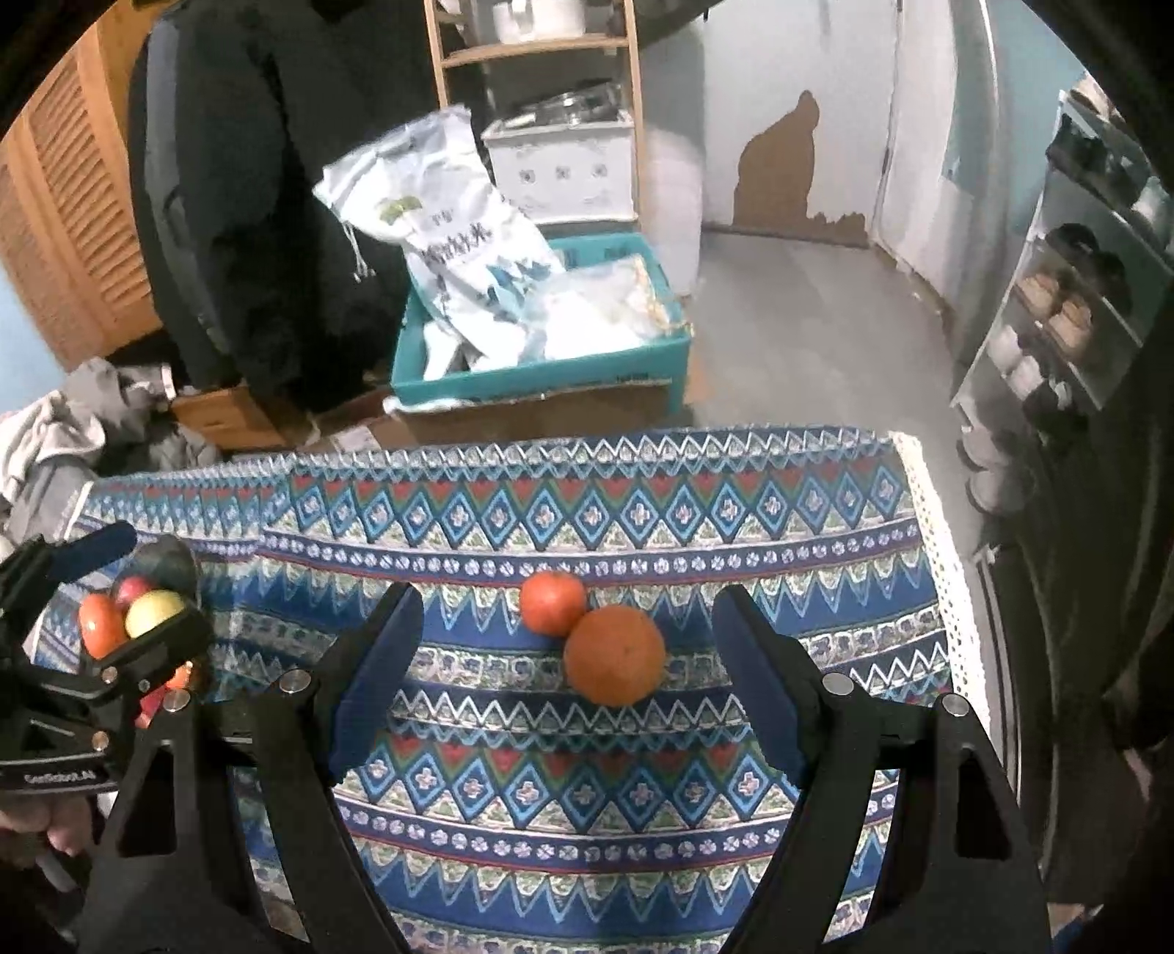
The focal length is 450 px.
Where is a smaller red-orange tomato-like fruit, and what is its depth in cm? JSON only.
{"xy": [552, 601], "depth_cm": 28.2}
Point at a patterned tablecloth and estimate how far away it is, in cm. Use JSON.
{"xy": [587, 807], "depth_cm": 23.1}
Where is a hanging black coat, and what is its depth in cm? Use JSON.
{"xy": [271, 183], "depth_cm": 39.1}
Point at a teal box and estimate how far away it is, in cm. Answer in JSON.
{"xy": [543, 366], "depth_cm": 48.4}
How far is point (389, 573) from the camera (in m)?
0.339
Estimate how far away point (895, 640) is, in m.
0.250
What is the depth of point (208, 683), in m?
0.262
